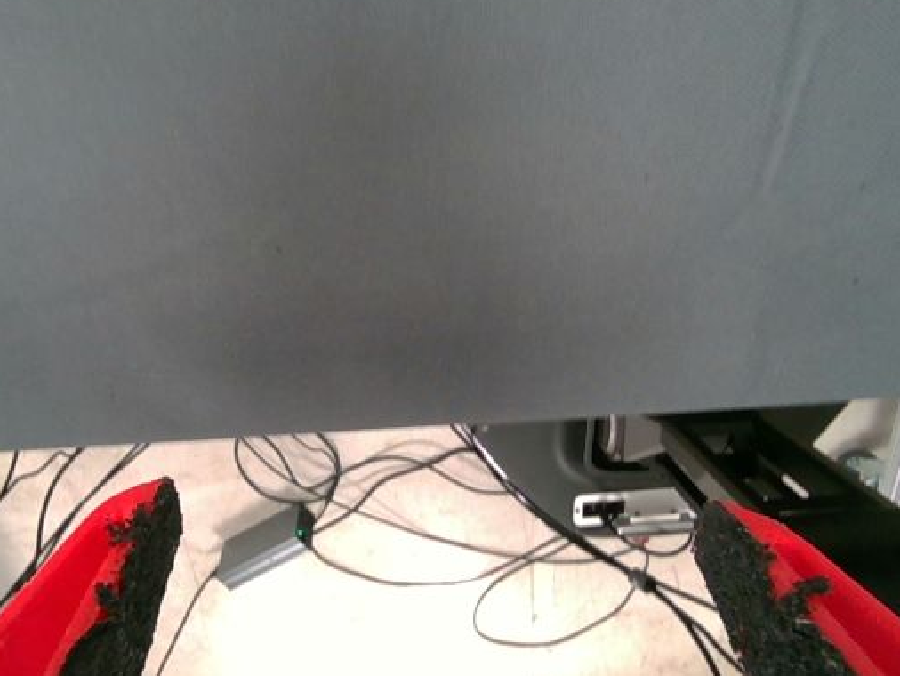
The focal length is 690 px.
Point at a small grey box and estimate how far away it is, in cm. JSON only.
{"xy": [267, 547], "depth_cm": 137.1}
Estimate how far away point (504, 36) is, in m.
0.161
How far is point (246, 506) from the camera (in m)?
1.401
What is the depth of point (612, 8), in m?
0.158
